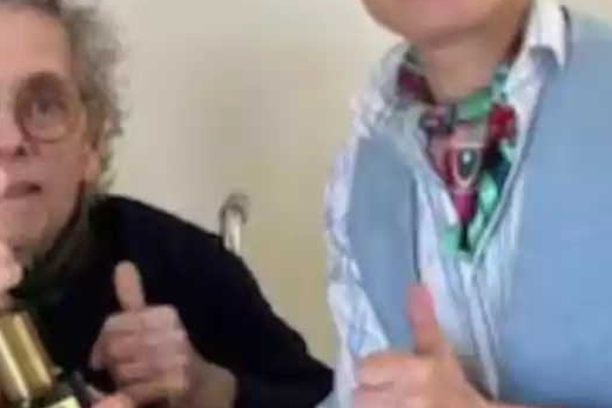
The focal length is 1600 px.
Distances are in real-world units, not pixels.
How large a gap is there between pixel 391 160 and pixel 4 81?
408 mm

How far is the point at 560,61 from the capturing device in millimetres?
1261

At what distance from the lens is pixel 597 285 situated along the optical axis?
1.24 m

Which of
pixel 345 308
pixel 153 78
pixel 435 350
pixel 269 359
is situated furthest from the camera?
pixel 153 78

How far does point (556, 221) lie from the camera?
1233 mm

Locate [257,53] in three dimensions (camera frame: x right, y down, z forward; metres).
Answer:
(-0.06, -0.19, 2.03)

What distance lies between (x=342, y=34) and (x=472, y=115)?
0.73m

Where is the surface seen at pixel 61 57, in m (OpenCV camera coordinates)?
(-0.24, -0.15, 1.57)

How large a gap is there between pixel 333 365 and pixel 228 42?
1.40 ft

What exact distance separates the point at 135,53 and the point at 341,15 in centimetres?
27

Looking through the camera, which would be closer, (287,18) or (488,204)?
(488,204)

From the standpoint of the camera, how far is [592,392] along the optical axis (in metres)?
1.26

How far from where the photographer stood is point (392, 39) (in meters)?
2.02

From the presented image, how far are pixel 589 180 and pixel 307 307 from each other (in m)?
0.95

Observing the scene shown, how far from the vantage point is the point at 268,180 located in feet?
6.83

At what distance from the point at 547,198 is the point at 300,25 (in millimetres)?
830

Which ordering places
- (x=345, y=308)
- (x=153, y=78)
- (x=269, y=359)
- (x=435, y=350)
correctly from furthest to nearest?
(x=153, y=78), (x=269, y=359), (x=345, y=308), (x=435, y=350)

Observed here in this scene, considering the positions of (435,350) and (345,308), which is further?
(345,308)

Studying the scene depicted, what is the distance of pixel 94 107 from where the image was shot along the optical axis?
162 cm

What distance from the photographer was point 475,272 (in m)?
1.28

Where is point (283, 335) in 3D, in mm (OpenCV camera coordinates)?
(-25, 143, 1754)

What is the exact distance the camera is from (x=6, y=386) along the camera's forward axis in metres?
1.16

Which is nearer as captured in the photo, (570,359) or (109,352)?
(570,359)
